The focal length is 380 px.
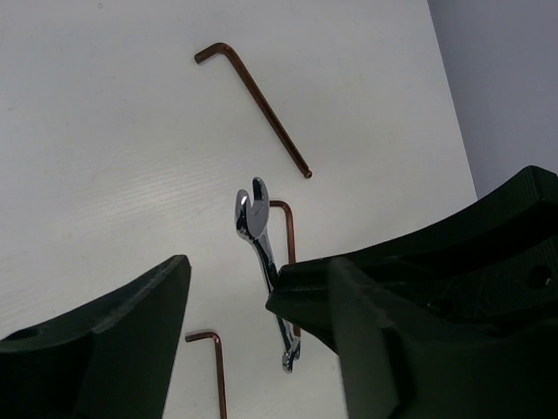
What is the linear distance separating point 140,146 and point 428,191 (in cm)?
39.0

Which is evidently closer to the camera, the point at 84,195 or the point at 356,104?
the point at 84,195

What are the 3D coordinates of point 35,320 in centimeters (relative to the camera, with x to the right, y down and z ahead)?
(-16.5, 7.6, 25.2)

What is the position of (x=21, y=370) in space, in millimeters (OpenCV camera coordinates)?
(-34, 21, 49)

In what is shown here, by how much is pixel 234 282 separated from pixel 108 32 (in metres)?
0.230

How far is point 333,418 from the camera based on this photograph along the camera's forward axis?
39.6 centimetres

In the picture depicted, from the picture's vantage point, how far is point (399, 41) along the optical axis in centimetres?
52.2

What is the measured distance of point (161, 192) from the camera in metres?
0.312

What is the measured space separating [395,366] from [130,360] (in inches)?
2.32

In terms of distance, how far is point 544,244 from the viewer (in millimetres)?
115

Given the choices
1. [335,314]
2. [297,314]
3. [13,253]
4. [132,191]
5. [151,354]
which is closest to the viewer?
[151,354]

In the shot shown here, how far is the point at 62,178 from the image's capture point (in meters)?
0.270

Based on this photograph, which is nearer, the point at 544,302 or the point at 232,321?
the point at 544,302

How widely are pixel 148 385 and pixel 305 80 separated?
1.221 feet

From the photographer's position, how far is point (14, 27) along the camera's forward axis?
0.858ft

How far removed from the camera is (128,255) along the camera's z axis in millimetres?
292

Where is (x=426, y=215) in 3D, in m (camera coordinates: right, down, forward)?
(0.201, 0.008, 0.523)

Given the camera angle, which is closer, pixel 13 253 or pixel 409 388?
pixel 409 388

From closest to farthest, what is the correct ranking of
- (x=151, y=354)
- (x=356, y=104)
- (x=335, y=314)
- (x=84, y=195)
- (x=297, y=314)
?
(x=151, y=354) < (x=335, y=314) < (x=297, y=314) < (x=84, y=195) < (x=356, y=104)

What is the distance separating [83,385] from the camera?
0.065m

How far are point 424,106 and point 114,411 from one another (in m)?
0.556

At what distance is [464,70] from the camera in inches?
24.13

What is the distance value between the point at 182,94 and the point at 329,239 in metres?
0.210
